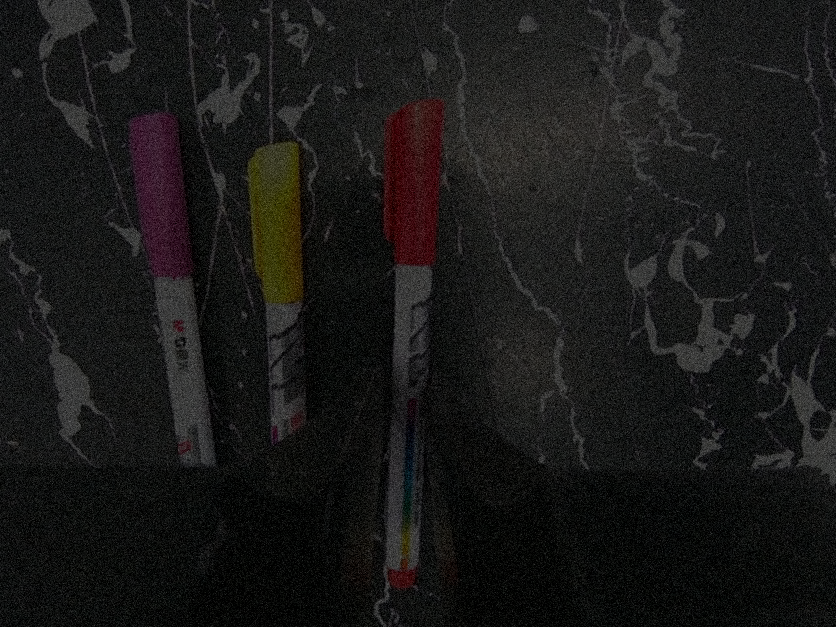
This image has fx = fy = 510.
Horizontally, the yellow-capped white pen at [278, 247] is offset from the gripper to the left.
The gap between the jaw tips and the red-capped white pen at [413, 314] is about 1 inch.
